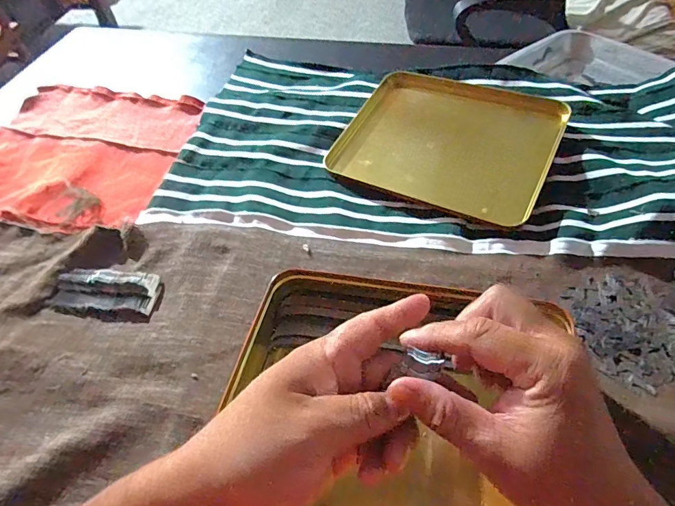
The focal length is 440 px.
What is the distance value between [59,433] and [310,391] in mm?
247

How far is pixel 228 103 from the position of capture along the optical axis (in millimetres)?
636

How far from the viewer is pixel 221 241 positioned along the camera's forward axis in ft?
1.51

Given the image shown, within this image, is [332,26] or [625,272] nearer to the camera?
[625,272]

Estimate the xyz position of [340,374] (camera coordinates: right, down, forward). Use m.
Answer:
(0.003, 0.066, 0.238)

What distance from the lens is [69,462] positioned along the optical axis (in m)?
0.34

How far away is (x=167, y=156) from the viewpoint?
572 mm

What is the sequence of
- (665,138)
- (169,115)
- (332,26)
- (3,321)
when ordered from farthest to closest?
(332,26) > (169,115) > (665,138) > (3,321)

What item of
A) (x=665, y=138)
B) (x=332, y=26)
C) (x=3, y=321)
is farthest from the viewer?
(x=332, y=26)

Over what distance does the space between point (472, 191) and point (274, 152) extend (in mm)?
245

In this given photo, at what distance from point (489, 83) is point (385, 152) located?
18.5cm

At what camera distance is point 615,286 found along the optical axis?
0.39m

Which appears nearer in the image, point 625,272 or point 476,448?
point 476,448

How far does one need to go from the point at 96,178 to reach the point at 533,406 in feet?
1.77

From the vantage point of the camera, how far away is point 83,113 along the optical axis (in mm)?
646

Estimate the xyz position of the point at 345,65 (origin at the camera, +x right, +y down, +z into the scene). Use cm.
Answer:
(1.5, -29.7, 69.4)

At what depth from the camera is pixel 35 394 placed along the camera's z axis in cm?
38.2

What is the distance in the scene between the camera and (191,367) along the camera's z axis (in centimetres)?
38.1

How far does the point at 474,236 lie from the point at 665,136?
0.883 ft

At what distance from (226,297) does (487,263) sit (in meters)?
0.25

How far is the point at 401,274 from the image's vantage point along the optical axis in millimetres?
424

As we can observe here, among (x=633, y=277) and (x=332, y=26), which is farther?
(x=332, y=26)

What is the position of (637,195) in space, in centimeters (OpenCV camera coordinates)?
(30.9, -5.9, 42.3)
